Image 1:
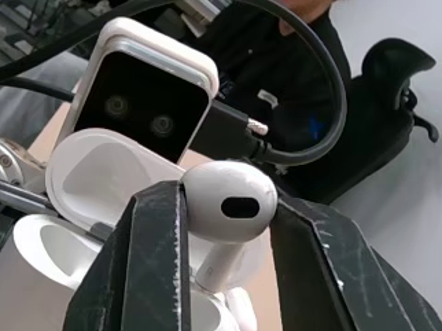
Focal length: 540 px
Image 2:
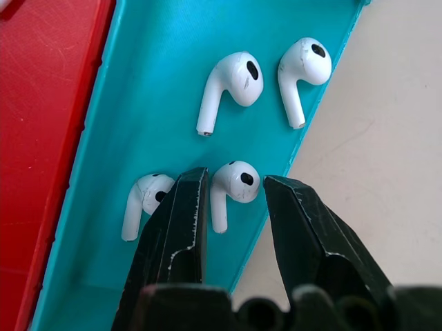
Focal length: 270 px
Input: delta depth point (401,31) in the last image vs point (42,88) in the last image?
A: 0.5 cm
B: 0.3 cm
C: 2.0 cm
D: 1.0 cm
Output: C
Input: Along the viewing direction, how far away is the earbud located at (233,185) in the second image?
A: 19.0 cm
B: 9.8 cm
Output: B
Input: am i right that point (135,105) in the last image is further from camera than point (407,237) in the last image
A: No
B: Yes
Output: A
